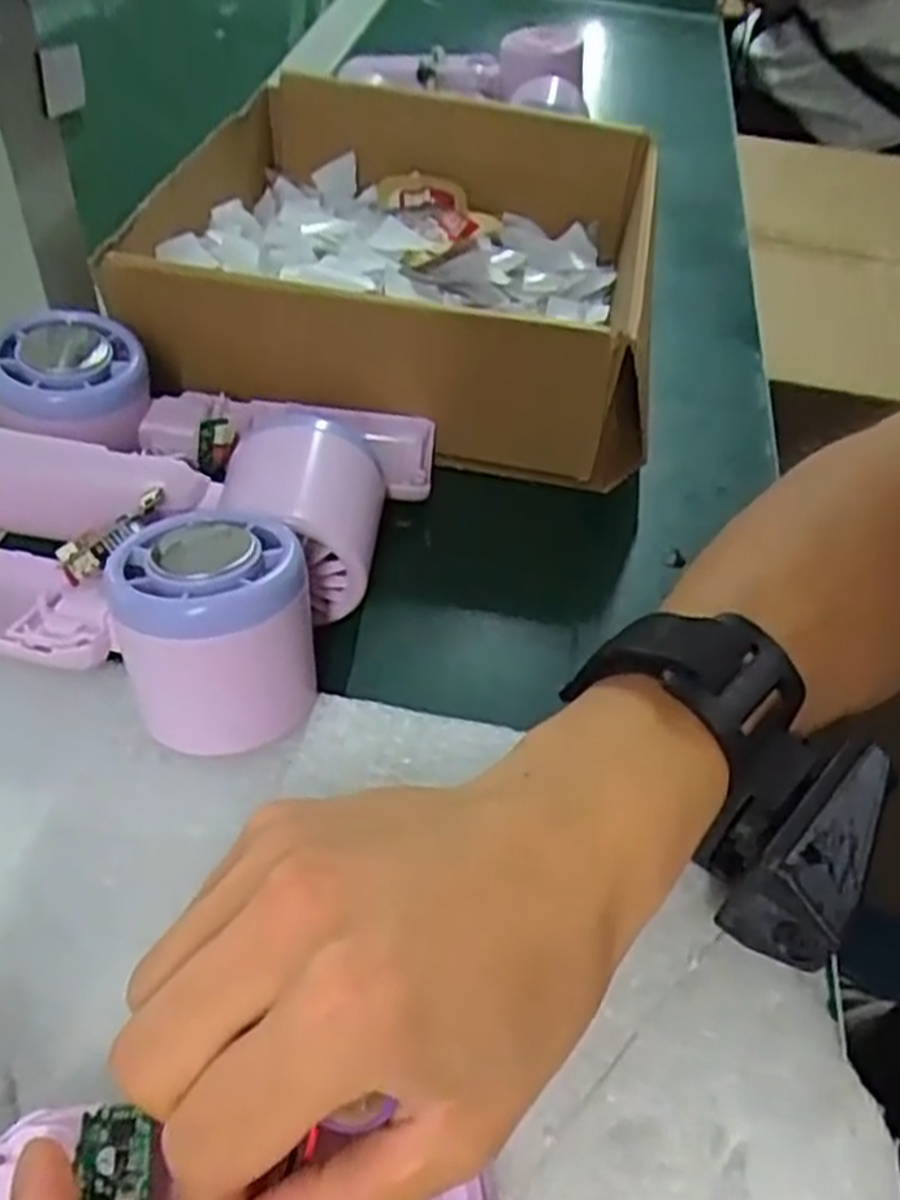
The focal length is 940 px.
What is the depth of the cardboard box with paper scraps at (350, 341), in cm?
44.9
